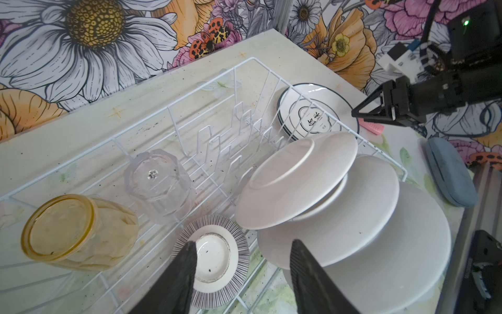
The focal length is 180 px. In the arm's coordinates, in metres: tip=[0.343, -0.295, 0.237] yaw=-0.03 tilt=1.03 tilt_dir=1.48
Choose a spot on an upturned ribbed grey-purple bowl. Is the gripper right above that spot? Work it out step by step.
Upturned ribbed grey-purple bowl: at (212, 255)
Going straight down, the gripper lands at: (231, 263)
Gap right in the image ≈ -0.023 m
Gap up in the image ≈ 0.007 m
Image right, in the arm's axes = (cos(yaw), sin(yaw)) = (cos(-0.03), sin(-0.03)) = (1.000, -0.030)
Image up, in the arm's axes = (-sin(yaw), cos(yaw)) = (0.030, 1.000)
Move = gap right * image right + gap up * image up = -0.023 * (1.000, -0.030) + 0.007 * (0.030, 1.000) = (-0.023, 0.008) m
New position = tip + move = (0.343, -0.295) + (-0.023, 0.008) = (0.320, -0.287) m
Distance to move = sqrt((-0.023)^2 + 0.008^2) = 0.024 m
Lined up (within 0.02 m)? 0.024 >= 0.02, so no
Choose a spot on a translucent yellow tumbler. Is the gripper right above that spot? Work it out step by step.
Translucent yellow tumbler: at (78, 231)
Going straight down, the gripper lands at: (231, 263)
Gap right in the image ≈ -0.160 m
Gap up in the image ≈ 0.026 m
Image right, in the arm's axes = (cos(yaw), sin(yaw)) = (cos(-0.03), sin(-0.03)) = (1.000, -0.030)
Image up, in the arm's axes = (-sin(yaw), cos(yaw)) = (0.030, 1.000)
Move = gap right * image right + gap up * image up = -0.160 * (1.000, -0.030) + 0.026 * (0.030, 1.000) = (-0.159, 0.031) m
New position = tip + move = (0.343, -0.295) + (-0.159, 0.031) = (0.184, -0.264) m
Distance to move = sqrt((-0.159)^2 + 0.031^2) = 0.162 m
Lined up (within 0.02 m)? 0.162 >= 0.02, so no
